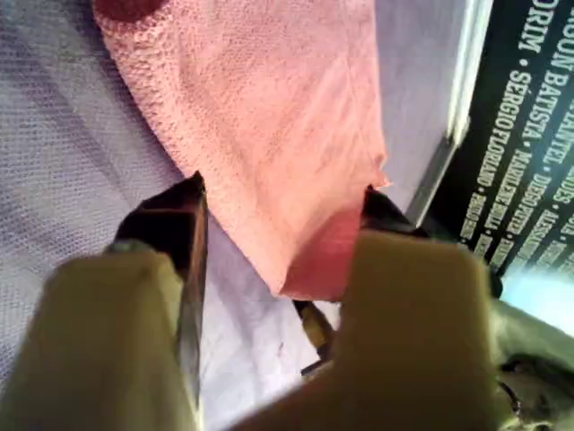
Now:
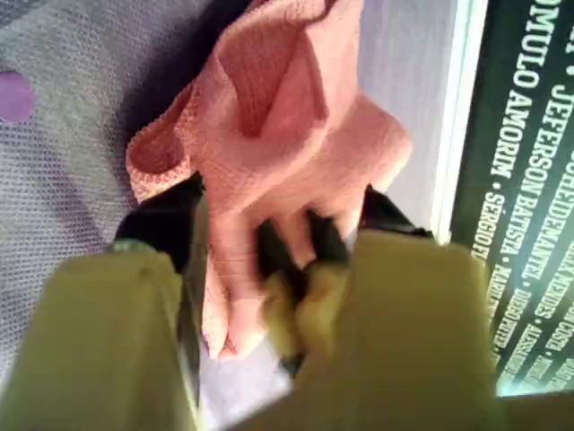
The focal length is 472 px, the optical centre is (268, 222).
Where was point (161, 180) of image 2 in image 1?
[138, 28]
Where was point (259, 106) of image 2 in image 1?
out of view
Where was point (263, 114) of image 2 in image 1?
out of view
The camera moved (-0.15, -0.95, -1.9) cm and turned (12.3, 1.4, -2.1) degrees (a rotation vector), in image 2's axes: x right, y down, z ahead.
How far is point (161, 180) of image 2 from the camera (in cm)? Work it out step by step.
In image 1: (138, 28)
Lens distortion: small
With the camera's turn undone = (138, 28) rotated by (-12.3, -1.4, 2.1) degrees = (139, 133)
Disparity in y = 133 - 180 = -47 px
Pixels from centre = 133 - 222 = -89 px
Depth = (focal length * move down - pixels from centre * move ahead) / disparity = (472 * (-0.95) - (-89) * (-1.9)) / (-47) = (-448.4 - 169.1) / (-47) = -617.5 / (-47) = 13.1 cm
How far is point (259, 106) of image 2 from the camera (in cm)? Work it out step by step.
In image 1: out of view, so can't triangulate
Estimated depth ≈ 18.1 cm
